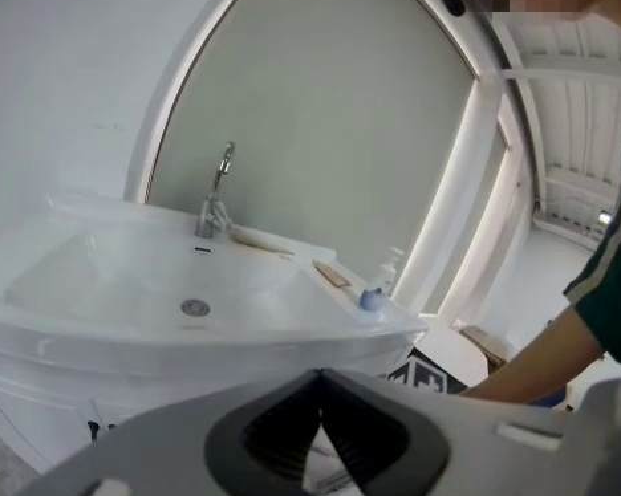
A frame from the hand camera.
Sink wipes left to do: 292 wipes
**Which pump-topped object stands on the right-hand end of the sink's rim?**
A pump bottle

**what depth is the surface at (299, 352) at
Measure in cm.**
23.8 cm

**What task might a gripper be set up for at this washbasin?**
Possibly tidying or cleaning the sink area

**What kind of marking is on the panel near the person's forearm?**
Black-and-white square marker pattern

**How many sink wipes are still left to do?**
There are 292 sink wipes left to do.

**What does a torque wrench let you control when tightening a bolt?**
It lets you control how much twisting force is applied to the bolt.

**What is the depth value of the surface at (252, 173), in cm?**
73.5 cm

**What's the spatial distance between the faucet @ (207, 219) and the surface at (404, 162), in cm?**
106.6 cm

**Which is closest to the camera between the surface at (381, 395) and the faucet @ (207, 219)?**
the surface at (381, 395)

